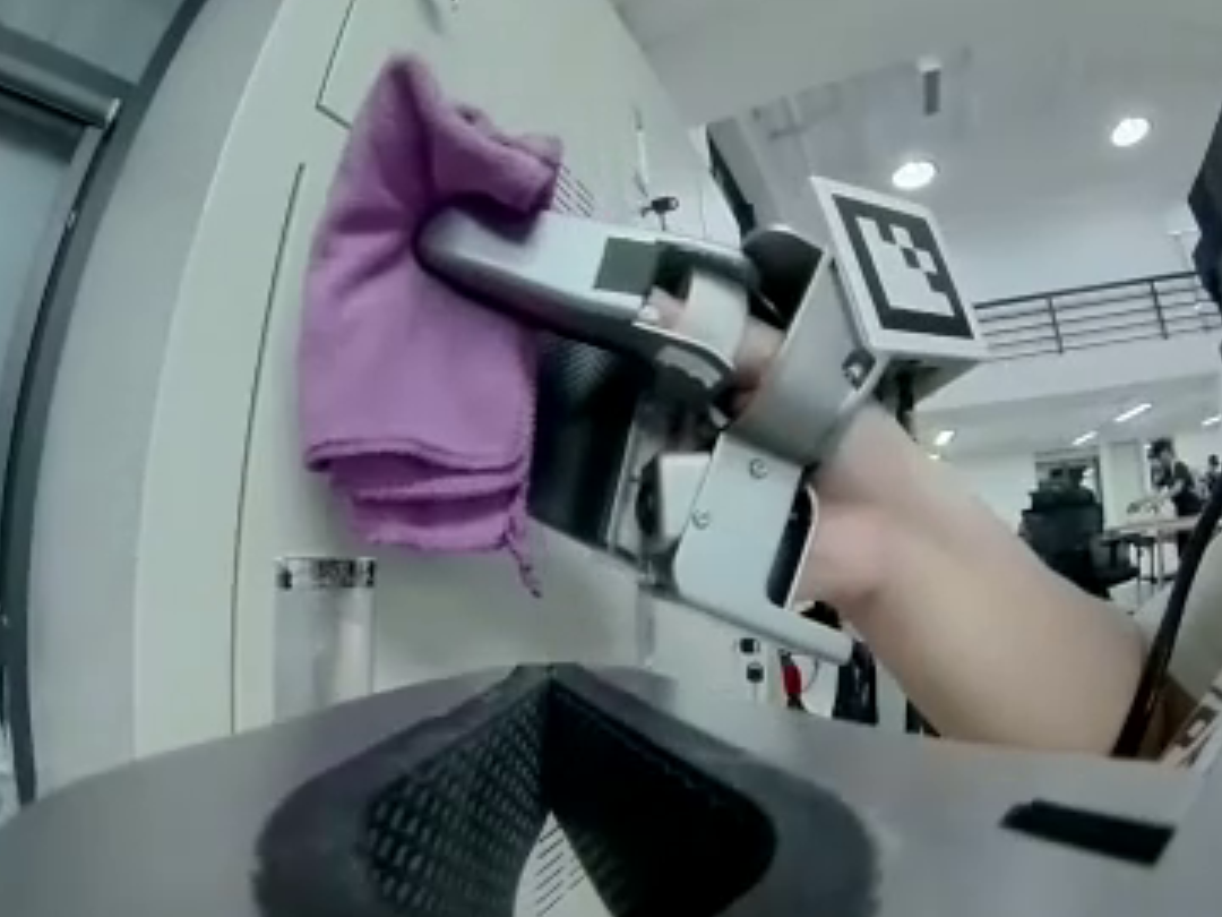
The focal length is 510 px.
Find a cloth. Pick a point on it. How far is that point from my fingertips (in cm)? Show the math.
Where the fingertips would meet: pixel (580, 653), depth ~ 11.0 cm
Cloth: pixel (419, 382), depth ~ 15.1 cm
Ahead = object depth - fingertip depth = 15.1 - 11.0 = 4.1 cm
Right of the fingertips ~ -4.6 cm
Down from the fingertips ~ -6.4 cm
Straight-line distance = sqrt(ahead**2 + right**2 + down**2) = sqrt(4.1**2 + (-4.6)**2 + (-6.4)**2) = 8.9 cm
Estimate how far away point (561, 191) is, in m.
0.36
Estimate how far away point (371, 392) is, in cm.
14.5
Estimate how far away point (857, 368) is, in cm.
13.2
